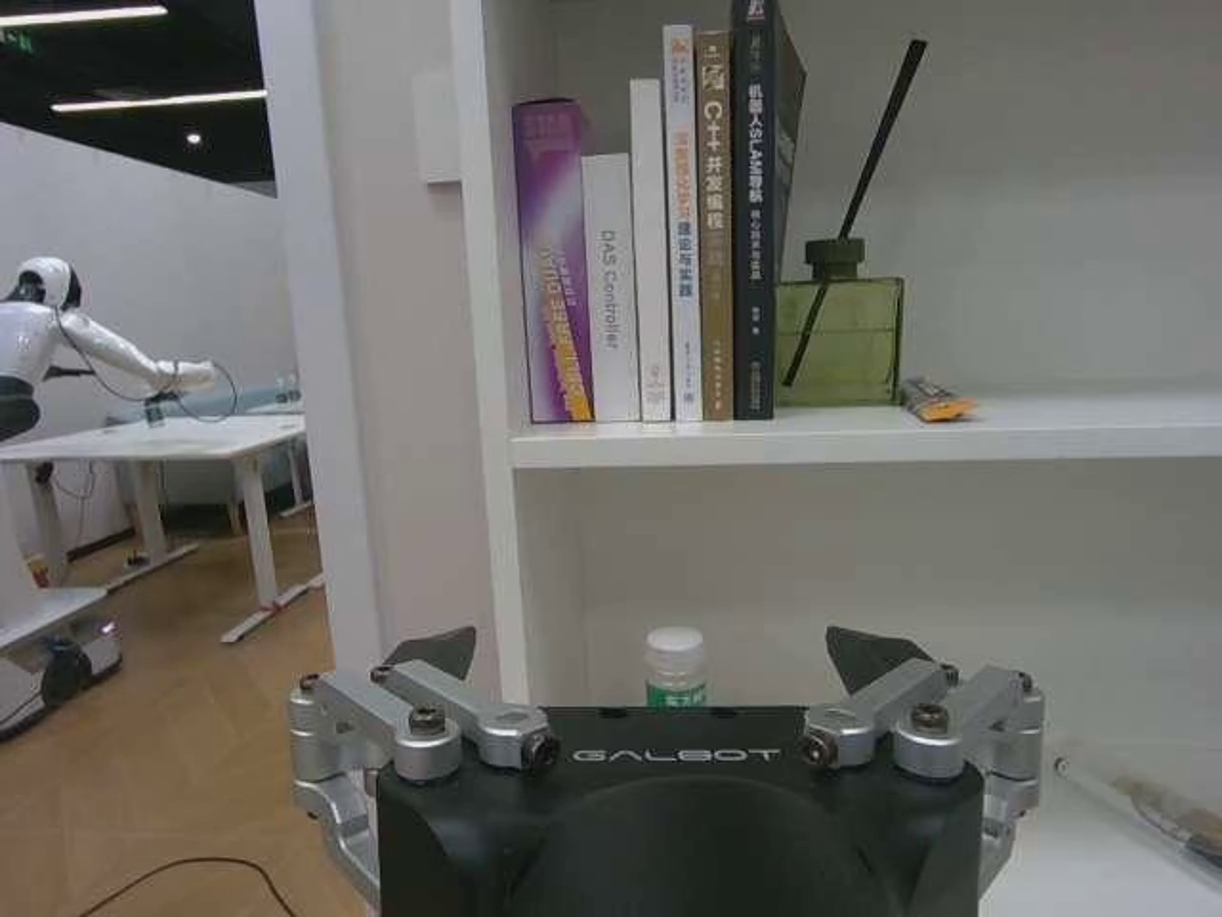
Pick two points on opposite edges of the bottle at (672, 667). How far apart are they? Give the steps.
Real size ≈ 3.7 cm
Edges: (648, 667), (703, 667)
Size in pixels = 703 - 648 = 55 px
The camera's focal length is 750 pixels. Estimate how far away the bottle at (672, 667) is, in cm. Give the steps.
Distance = focal length × real size / size in pixels = 750 × 3.7 / 55 = 50.5 cm
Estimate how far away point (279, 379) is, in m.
4.632
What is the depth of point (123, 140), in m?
5.204
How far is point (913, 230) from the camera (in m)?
0.626
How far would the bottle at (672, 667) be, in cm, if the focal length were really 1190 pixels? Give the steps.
Distance = focal length × real size / size in pixels = 1190 × 3.7 / 55 = 80.1 cm
